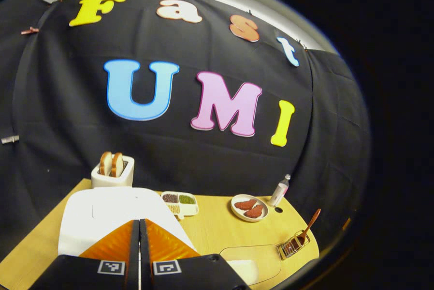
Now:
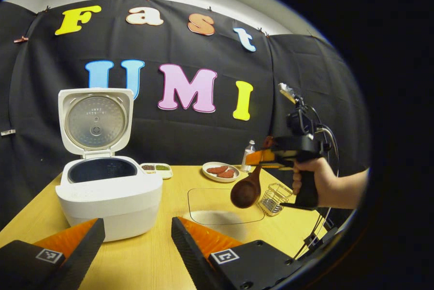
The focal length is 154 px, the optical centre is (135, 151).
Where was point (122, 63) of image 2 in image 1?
[151, 65]
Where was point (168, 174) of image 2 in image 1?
[194, 210]
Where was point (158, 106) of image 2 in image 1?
[191, 124]
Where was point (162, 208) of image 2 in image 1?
hidden
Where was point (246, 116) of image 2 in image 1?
[283, 142]
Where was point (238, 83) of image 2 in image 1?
[281, 102]
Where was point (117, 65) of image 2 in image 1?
[145, 67]
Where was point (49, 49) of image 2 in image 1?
[61, 42]
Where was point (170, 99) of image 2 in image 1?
[207, 117]
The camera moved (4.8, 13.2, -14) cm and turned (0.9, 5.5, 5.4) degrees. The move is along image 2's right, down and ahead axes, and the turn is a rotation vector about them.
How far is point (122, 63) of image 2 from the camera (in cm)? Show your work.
Same point in image 1: (151, 65)
Lens distortion: too large to triangulate
Estimated depth ≈ 73.2 cm
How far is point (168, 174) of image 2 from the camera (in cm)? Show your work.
Same point in image 1: (194, 210)
Lens distortion: too large to triangulate
Estimated depth ≈ 70.9 cm
